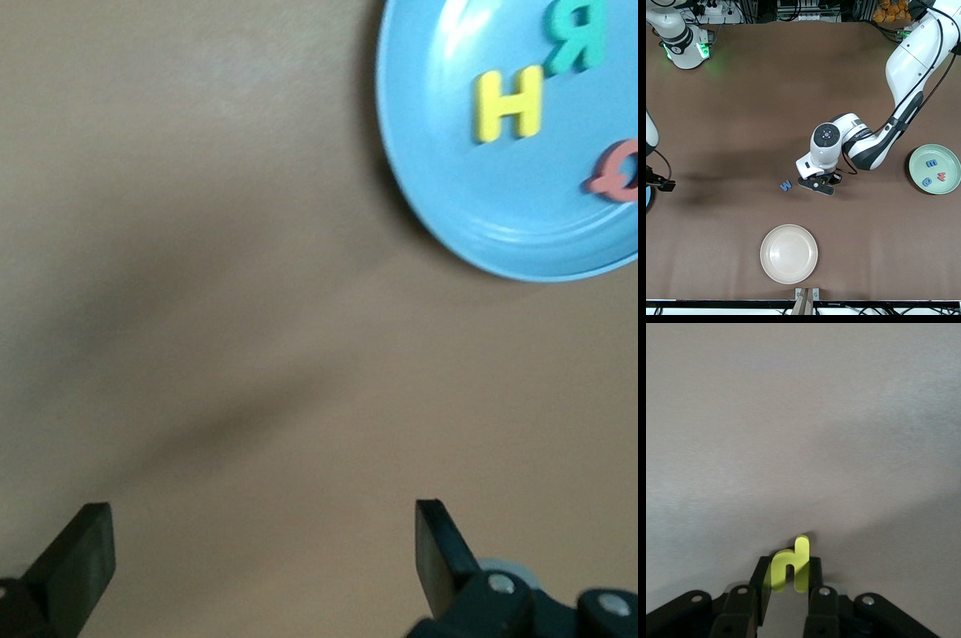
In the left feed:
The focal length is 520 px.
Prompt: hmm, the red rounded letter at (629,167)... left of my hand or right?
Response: right

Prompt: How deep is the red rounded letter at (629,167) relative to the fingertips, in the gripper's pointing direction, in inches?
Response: 4.6in

